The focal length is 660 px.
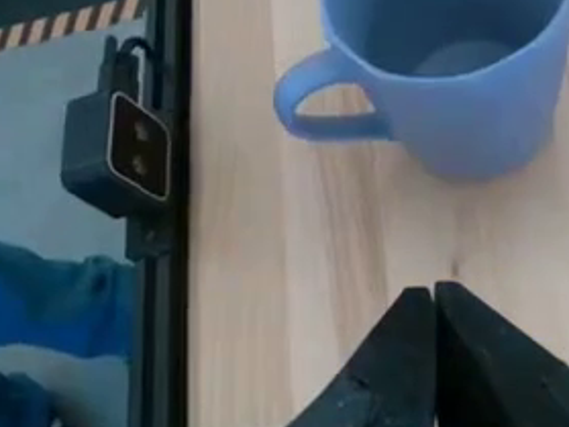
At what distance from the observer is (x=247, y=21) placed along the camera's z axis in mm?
370

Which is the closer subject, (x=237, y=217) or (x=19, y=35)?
(x=237, y=217)

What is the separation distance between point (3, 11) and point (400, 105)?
1.786 metres

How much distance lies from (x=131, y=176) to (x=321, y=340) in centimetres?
11.1

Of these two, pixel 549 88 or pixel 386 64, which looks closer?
pixel 549 88

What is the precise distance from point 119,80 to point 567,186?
0.712ft

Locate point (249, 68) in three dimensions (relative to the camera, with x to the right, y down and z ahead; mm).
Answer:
(-17, -78, 357)

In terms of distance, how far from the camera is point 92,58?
5.200 feet

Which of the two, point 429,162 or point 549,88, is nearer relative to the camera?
point 549,88

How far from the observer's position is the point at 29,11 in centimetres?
172.9

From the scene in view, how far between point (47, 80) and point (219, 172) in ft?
4.596

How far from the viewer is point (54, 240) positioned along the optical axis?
4.698ft

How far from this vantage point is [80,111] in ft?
1.015

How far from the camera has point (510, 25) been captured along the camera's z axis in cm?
27.7

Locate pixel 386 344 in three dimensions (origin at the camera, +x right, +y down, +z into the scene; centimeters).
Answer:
(1.3, 1.6, 8.0)

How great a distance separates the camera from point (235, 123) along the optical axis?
34.8 cm

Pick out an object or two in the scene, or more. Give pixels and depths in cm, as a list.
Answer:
- blue mug (455, 19): 28.4 cm

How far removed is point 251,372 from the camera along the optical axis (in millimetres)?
294
